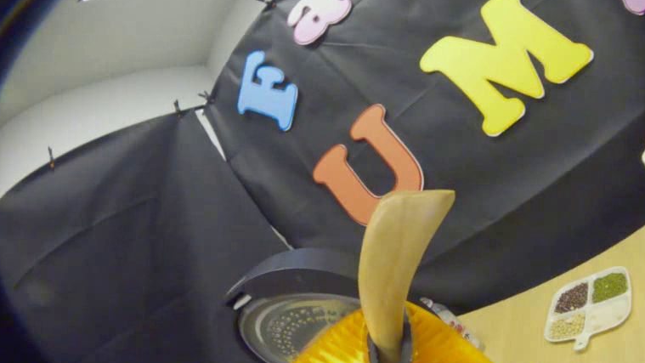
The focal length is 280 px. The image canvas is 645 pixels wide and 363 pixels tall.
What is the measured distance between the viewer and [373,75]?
684 mm

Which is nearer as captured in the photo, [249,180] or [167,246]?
[167,246]

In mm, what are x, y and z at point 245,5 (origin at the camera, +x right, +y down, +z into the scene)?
(-703, -1544, 1666)

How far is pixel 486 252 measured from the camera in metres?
0.561

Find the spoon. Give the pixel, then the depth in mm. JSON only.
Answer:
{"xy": [393, 259], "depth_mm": 91}

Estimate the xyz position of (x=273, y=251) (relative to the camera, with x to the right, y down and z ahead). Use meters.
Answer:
(-0.169, 0.254, 0.867)

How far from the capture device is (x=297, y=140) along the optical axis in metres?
0.880

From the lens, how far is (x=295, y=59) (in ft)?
2.738

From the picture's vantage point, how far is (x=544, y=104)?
431 mm

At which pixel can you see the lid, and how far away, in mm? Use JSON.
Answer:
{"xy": [287, 311], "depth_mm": 208}

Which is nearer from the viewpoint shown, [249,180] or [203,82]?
[249,180]

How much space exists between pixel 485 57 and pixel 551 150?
11.48 inches

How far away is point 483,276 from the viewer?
1.871 ft

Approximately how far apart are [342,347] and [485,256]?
2.059ft

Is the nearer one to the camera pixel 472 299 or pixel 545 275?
pixel 545 275

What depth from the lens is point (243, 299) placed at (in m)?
0.194

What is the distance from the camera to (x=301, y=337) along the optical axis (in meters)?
0.224

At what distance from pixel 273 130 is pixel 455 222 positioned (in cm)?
67.7

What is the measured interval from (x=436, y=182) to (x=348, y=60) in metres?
0.461
